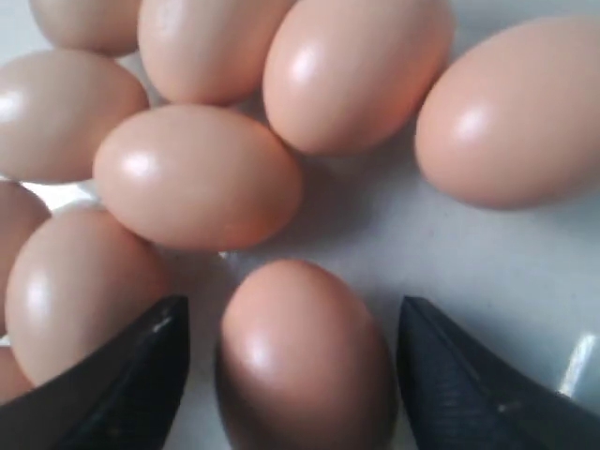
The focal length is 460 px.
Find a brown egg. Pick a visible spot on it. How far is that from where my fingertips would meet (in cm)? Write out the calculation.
Where the fingertips would meet: pixel (296, 328), depth ≈ 12.0 cm
Brown egg: pixel (352, 65), depth ≈ 10.9 cm
Ahead = object depth − fingertip depth = 10.9 − 12.0 = -1.1 cm
Right of the fingertips ≈ 1.3 cm
Down from the fingertips ≈ -6.5 cm
Total distance = √(ahead² + right² + down²) = √((-1.1)² + 1.3² + (-6.5)²) = 6.7 cm
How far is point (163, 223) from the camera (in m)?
0.120
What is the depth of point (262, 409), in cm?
9.6
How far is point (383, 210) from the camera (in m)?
0.145
